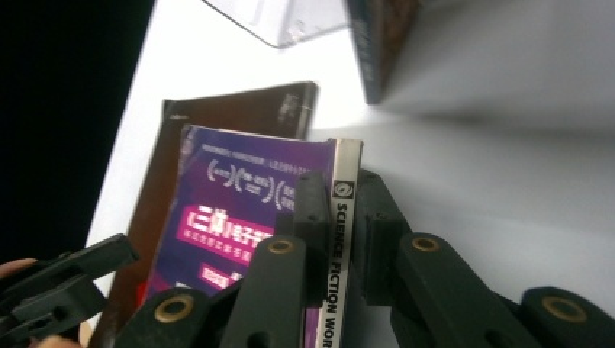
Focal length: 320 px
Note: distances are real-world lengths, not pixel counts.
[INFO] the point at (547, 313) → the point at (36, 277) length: 28.6cm.
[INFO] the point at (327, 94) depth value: 17.4cm.
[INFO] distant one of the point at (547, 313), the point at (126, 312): The point at (126, 312).
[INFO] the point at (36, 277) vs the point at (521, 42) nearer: The point at (521, 42).
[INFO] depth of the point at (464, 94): 12.1cm.
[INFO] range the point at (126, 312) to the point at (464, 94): 31.5cm.
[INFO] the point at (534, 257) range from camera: 9.5cm.
